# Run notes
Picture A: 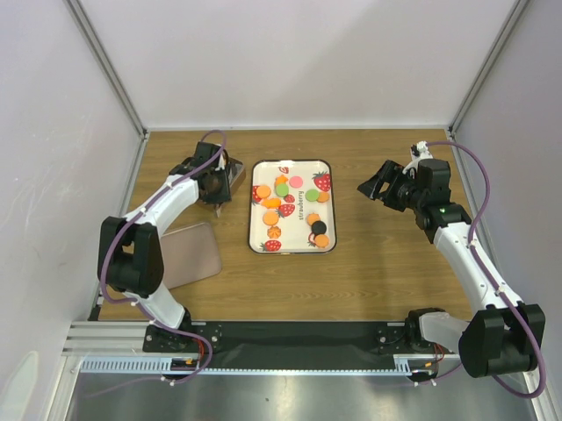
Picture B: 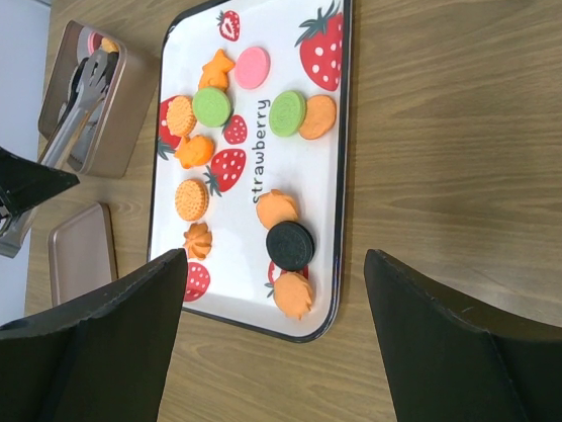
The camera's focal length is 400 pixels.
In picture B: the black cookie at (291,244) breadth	46 mm
